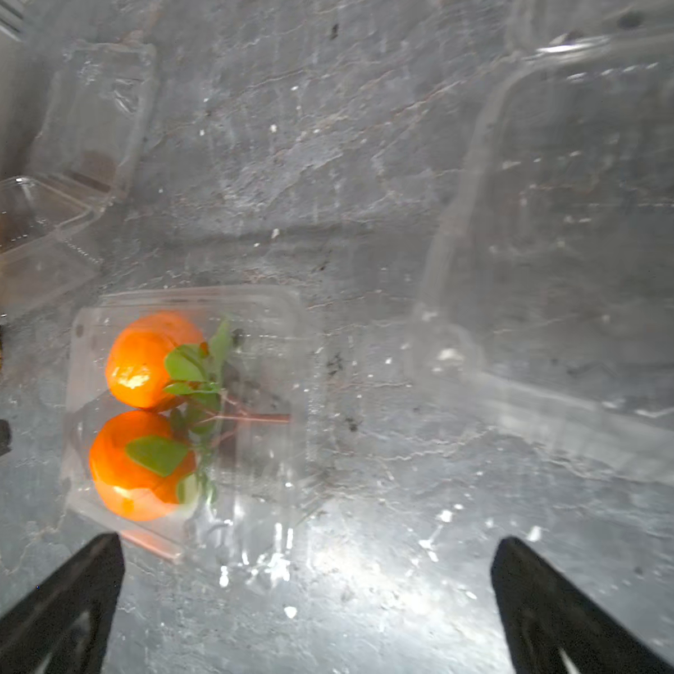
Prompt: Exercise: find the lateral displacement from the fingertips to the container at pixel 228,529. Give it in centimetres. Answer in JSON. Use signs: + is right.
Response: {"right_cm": -5.7}

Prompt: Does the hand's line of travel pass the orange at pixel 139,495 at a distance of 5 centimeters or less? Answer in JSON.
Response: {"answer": false}

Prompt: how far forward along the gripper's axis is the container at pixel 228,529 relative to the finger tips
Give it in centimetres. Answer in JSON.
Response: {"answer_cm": 10.8}

